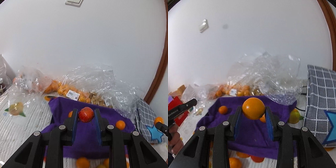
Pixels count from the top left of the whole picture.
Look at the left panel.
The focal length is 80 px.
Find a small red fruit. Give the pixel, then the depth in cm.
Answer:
(86,114), 10.6 cm

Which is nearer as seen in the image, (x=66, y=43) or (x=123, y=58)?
(x=66, y=43)

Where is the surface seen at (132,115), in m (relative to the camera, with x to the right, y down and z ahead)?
(0.243, 0.152, 0.346)

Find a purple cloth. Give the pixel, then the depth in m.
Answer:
(87, 138), 0.222 m

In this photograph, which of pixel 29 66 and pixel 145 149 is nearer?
pixel 145 149

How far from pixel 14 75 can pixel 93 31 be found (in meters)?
0.568

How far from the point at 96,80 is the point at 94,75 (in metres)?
0.025

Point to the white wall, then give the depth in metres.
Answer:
[87, 49], 0.437 metres

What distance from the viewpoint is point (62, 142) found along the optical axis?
0.206 ft

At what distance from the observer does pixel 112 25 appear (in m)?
0.389

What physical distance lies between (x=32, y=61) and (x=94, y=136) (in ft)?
1.605

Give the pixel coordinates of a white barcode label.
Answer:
(73, 95)

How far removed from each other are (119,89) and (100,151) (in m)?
0.321

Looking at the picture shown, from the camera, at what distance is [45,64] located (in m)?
0.438

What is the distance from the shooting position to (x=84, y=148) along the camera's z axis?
0.186 m

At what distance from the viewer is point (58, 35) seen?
0.387 metres

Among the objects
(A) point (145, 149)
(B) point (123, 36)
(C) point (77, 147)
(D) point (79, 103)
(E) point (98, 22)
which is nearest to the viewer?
(A) point (145, 149)

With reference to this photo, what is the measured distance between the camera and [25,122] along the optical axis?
0.635 ft

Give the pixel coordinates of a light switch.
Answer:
(74, 0)

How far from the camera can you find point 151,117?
38.5cm

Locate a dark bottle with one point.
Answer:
[0,87]

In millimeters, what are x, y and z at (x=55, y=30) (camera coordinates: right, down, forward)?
(-153, -293, 373)

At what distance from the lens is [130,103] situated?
38.5cm
